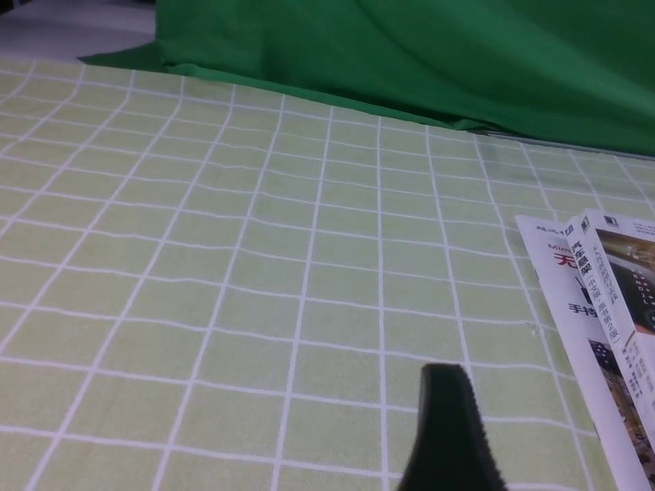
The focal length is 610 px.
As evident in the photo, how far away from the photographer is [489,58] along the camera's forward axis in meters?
0.594

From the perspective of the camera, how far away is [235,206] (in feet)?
1.493

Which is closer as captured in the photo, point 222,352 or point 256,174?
point 222,352

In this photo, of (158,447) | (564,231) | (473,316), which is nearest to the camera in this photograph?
(158,447)

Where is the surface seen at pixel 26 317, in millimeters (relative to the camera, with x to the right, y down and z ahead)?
(-160, 38, 335)

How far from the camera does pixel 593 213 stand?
0.420m

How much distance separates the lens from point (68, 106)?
558 mm

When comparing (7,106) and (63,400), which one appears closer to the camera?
(63,400)

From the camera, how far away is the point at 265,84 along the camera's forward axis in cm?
64.9

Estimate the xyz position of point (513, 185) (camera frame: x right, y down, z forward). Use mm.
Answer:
(165, -54, 543)

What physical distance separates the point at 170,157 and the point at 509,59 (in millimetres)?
331

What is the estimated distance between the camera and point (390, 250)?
1.418ft

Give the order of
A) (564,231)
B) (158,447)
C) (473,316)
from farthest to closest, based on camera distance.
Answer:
(564,231) > (473,316) > (158,447)

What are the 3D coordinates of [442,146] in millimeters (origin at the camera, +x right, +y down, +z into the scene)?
(111, -95, 594)

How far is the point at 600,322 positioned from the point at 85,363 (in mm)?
296

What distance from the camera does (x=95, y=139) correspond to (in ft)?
1.683

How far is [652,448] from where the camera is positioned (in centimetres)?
28.4

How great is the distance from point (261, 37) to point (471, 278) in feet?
1.160

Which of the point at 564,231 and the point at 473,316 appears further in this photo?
the point at 564,231

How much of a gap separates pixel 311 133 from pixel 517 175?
0.194m

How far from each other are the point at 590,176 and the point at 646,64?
0.123 metres

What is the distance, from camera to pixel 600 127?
2.025 feet

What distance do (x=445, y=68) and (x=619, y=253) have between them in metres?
0.297
